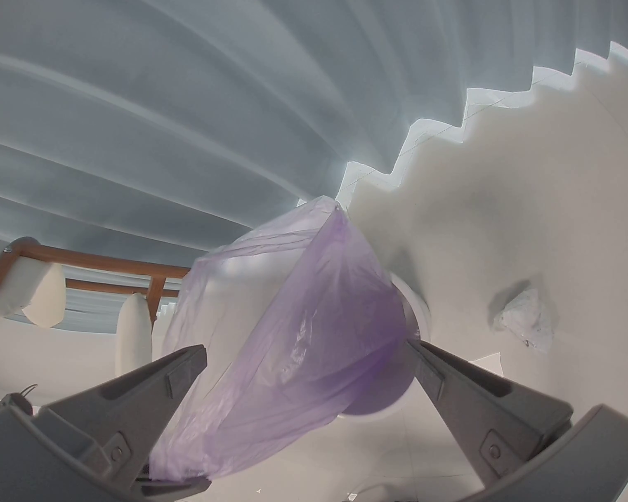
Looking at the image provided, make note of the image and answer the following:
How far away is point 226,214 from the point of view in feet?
1.771

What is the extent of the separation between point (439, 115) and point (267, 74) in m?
0.407

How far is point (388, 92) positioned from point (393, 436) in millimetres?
779

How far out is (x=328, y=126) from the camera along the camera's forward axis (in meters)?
0.431

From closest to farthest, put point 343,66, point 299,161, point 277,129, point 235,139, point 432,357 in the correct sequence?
point 432,357
point 343,66
point 235,139
point 277,129
point 299,161

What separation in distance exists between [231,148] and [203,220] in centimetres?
37.6

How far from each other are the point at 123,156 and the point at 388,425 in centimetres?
82.3

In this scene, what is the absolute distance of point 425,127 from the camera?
0.501m

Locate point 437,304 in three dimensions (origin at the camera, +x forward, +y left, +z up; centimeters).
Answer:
(42.7, -26.9, -11.7)

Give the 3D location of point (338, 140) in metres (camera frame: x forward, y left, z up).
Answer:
(0.484, -0.061, 0.266)

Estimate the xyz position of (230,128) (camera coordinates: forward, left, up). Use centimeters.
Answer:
(33.1, 14.7, 21.5)

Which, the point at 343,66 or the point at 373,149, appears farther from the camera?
the point at 373,149

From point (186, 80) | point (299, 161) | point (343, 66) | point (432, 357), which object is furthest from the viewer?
point (299, 161)

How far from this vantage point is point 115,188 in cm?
42.1

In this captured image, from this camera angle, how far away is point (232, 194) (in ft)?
1.738

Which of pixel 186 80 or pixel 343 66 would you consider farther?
pixel 343 66

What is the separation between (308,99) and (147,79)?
272 mm

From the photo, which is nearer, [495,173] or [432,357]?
[432,357]

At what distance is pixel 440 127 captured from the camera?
18.75 inches

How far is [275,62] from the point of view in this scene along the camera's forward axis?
26.0 centimetres

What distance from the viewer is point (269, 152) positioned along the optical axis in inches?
15.99

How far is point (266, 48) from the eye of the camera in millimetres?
225

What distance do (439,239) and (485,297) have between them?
16.1cm
